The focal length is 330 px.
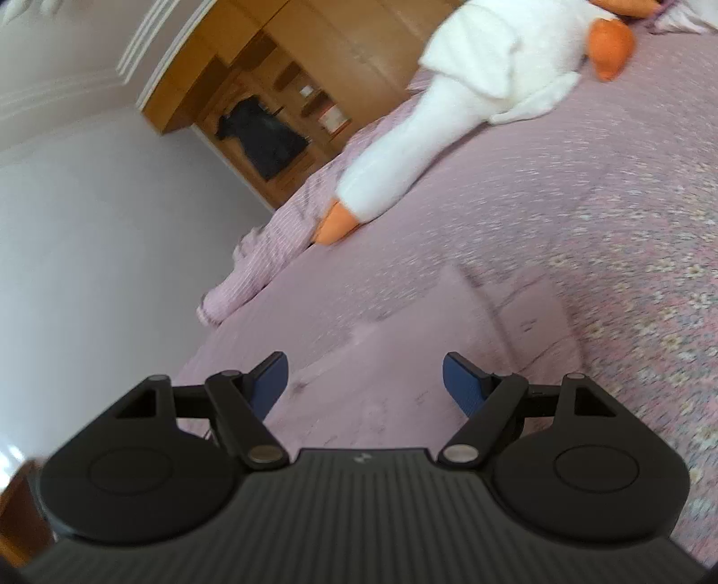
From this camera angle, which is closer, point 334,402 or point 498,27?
point 334,402

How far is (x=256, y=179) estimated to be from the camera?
3.669 metres

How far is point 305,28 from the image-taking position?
2057 millimetres

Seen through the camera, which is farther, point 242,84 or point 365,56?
point 242,84

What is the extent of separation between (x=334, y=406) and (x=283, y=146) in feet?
10.799

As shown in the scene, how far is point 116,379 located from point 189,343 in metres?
0.690

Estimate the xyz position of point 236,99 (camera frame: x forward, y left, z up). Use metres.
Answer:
(3.100, 1.435, 2.004)

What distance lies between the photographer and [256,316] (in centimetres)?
75.8

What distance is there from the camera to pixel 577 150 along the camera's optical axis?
0.277 metres

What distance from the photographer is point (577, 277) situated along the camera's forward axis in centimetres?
17.4

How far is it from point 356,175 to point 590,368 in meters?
0.580

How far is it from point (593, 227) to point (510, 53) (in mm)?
485

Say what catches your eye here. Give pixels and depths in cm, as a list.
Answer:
- small pink knitted garment (426, 337): 24.0 cm

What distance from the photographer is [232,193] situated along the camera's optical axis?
3413 mm

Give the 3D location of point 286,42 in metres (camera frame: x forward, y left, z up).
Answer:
(2.148, 0.644, 1.921)

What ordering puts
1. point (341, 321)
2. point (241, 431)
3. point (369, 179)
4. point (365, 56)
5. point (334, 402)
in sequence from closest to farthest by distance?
point (241, 431)
point (334, 402)
point (341, 321)
point (369, 179)
point (365, 56)

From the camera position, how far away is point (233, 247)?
3079 mm

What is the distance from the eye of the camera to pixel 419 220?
1.519ft
